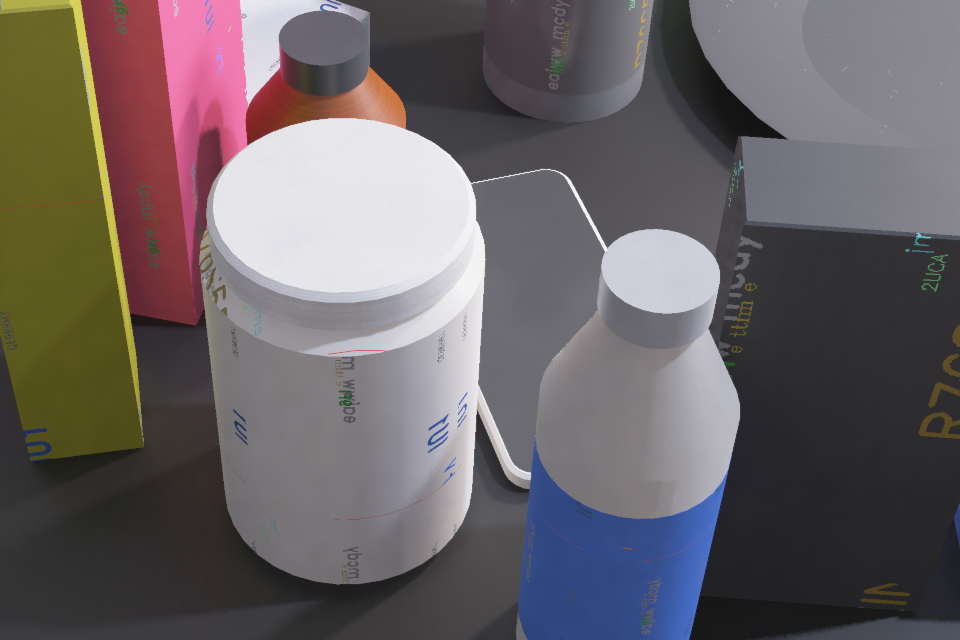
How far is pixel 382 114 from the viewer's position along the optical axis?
0.594 meters

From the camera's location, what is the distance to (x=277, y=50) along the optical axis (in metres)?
0.710

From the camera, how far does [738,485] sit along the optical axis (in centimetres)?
52.5

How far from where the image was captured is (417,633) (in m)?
0.555

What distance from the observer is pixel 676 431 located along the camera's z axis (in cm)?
44.9

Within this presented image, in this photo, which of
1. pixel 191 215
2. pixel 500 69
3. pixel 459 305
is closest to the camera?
pixel 459 305

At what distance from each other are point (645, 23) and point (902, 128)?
119 mm

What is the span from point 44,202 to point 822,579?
0.889 ft

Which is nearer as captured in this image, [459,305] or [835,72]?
[459,305]

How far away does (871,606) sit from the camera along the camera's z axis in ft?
1.858

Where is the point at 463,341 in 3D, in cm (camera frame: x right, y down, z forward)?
(-0.5, 0.6, 50.6)

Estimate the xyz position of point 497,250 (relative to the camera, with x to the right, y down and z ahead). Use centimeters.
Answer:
(0.7, -2.7, 66.5)

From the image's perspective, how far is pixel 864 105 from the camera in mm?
741

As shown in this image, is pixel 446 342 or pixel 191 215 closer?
pixel 446 342

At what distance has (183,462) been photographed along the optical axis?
599 mm

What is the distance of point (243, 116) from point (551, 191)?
0.126 metres

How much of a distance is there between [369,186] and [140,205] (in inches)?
5.32
